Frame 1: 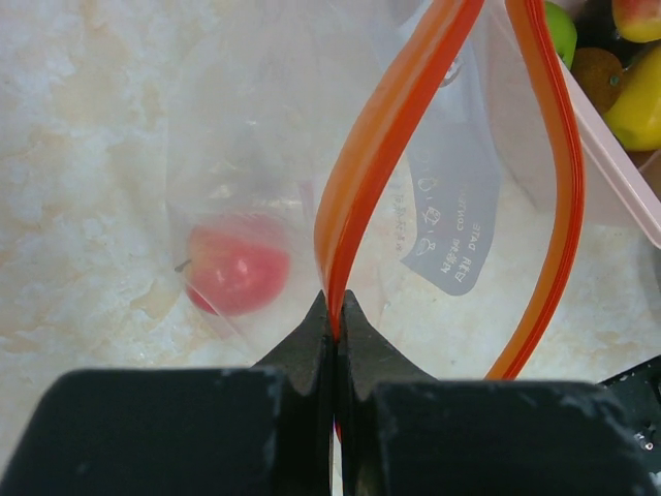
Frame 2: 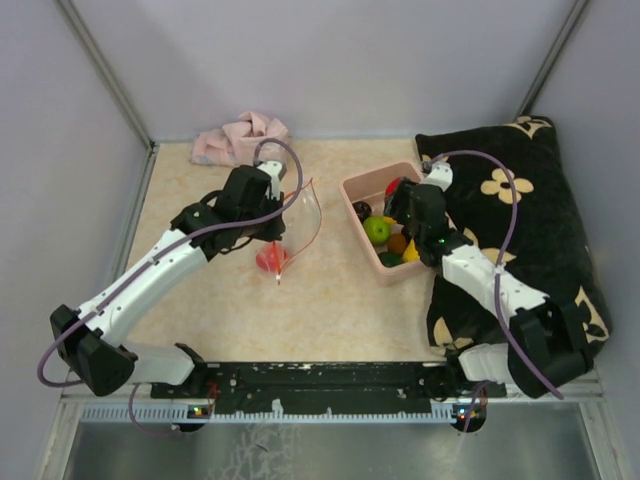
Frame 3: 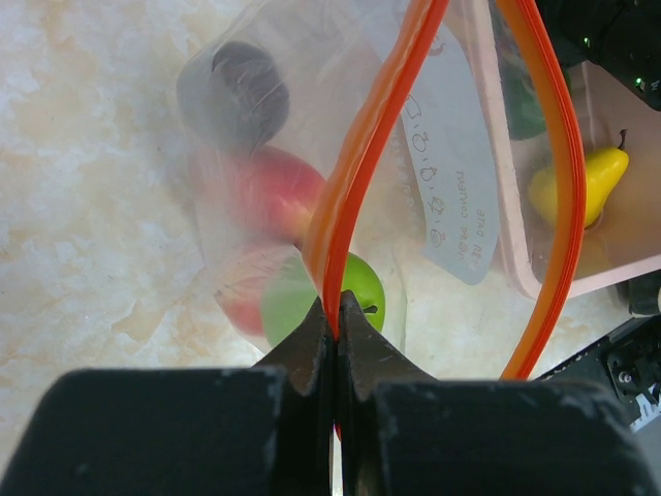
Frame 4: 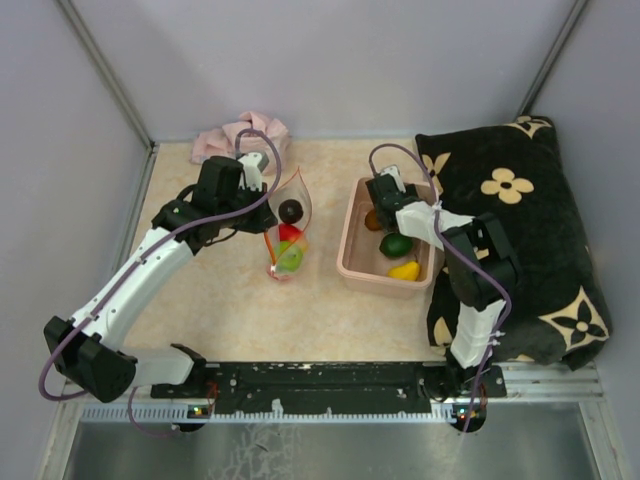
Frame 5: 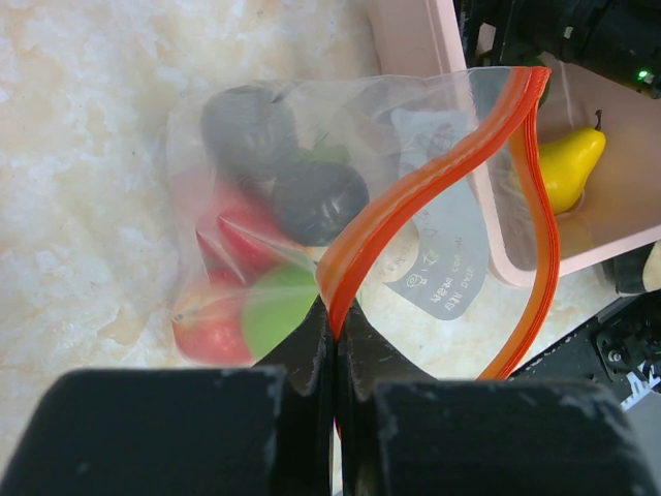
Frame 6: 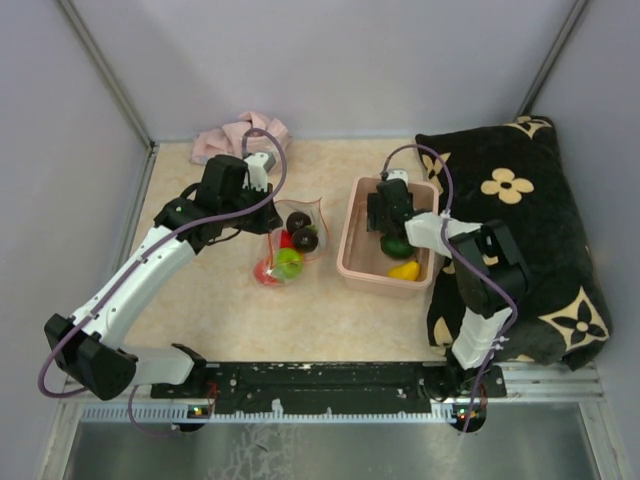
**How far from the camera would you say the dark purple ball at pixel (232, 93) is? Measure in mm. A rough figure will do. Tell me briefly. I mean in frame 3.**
339 mm or so.

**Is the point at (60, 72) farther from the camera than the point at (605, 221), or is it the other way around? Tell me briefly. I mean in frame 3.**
Farther: the point at (605, 221)

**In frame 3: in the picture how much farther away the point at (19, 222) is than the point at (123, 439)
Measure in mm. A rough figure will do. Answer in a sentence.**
Depth difference is 275 mm.

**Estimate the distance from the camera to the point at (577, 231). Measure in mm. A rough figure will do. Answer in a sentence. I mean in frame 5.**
I'd estimate 318 mm.

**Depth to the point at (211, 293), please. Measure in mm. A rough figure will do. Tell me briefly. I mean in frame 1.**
Somewhere near 340 mm.

